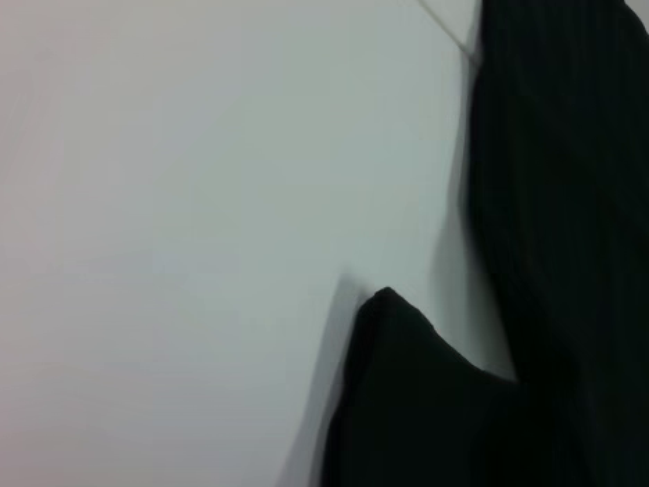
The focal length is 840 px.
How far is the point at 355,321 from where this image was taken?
0.775 feet

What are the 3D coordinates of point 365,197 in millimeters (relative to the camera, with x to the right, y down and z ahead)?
(13, -14, 265)

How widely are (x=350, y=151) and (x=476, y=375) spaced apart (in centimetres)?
8.0

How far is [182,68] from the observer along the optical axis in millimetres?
226

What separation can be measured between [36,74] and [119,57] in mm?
26

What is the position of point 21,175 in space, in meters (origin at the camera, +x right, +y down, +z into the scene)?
(-0.063, -0.014, 0.176)

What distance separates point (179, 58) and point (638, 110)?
356 mm

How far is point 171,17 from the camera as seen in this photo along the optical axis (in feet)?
0.76

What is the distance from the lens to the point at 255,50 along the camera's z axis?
0.833ft

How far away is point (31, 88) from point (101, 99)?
0.02m

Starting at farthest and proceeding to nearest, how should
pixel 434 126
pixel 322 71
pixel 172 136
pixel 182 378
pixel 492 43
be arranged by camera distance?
1. pixel 492 43
2. pixel 434 126
3. pixel 322 71
4. pixel 172 136
5. pixel 182 378

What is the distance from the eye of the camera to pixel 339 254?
243 millimetres

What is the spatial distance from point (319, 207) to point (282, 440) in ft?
0.24

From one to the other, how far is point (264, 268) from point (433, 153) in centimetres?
11.3

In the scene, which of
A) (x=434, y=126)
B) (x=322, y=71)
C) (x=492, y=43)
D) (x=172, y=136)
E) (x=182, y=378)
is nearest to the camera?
(x=182, y=378)

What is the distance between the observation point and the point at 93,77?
0.662 feet

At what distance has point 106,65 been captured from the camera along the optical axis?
0.21 metres

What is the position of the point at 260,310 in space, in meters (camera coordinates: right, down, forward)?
(-0.016, 0.017, 0.211)

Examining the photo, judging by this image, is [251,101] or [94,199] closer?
[94,199]

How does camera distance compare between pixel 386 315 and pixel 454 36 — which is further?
pixel 454 36

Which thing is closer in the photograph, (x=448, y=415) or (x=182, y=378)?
(x=182, y=378)

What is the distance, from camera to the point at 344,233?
0.818 ft

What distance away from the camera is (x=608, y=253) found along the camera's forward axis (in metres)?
0.39
